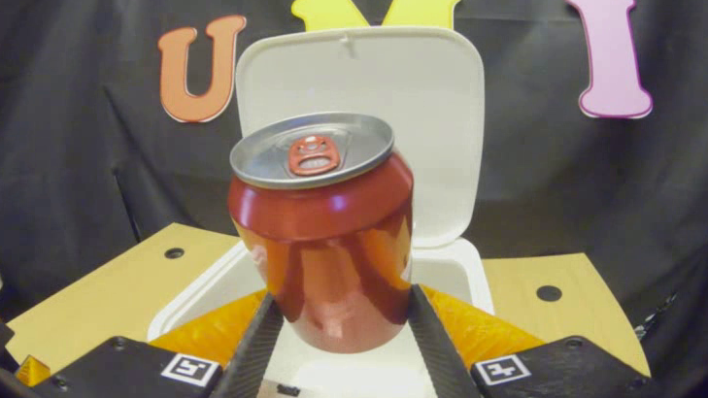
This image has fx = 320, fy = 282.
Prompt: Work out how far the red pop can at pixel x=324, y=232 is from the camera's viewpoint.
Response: Around 8.1 centimeters.

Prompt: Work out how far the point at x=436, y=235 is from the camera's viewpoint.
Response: Around 25.2 centimeters.

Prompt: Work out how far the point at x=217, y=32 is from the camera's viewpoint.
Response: Around 60.6 centimeters.

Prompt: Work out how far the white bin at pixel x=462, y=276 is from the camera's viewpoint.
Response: Around 22.4 centimeters.

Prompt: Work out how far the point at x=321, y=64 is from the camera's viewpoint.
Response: Around 20.3 centimeters.

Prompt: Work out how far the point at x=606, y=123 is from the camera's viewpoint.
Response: Around 40.9 centimeters.

